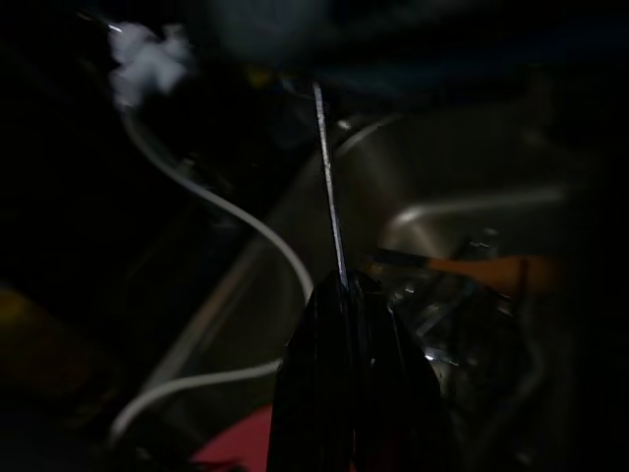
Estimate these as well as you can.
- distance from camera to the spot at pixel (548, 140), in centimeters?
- 51 cm.
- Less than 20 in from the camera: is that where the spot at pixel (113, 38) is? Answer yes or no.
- Yes.
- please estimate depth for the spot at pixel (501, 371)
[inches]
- 17 in.
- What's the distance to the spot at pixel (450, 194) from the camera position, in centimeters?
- 63 cm.
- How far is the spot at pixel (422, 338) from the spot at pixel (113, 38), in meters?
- 0.48 m.
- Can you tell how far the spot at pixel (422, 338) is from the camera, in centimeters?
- 53 cm.
